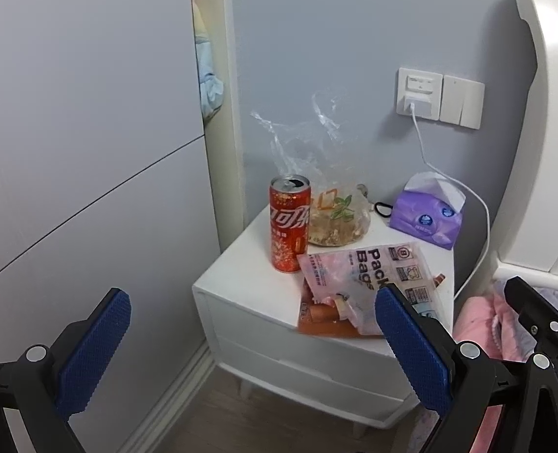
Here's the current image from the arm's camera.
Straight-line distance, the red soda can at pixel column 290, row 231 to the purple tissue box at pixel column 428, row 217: 26.4 cm.
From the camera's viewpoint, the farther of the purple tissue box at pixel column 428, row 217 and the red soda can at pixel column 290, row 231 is the purple tissue box.
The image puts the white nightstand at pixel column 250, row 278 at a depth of 45.9 cm.
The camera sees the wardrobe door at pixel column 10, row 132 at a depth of 23.4 cm.
